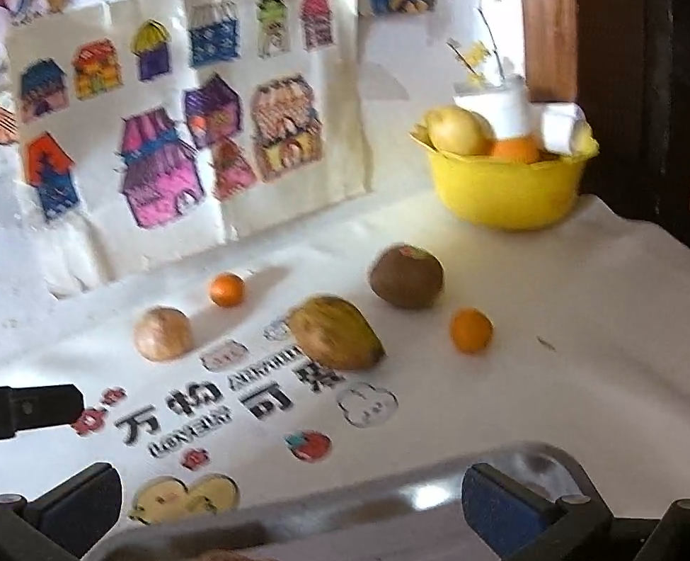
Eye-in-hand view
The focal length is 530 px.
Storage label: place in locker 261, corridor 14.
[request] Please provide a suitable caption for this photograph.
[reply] A robotic gripper faces a white-covered table with scattered produce, beneath a sheet of colourful house drawings.
[request] Which is at less depth: point column 256, row 495 or point column 466, row 60?
[reply] point column 256, row 495
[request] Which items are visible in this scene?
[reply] The scene contains a yellow bowl, several pieces of produce, a metal tray, a printed white table covering, drawings of houses and parts of a gripper.
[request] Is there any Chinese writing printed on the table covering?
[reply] Yes, Chinese characters are printed on the table covering.
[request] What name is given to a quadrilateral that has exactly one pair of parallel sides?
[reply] Such a quadrilateral is called a trapezium, or a trapezoid in American English.
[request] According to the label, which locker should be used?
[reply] Locker 261.
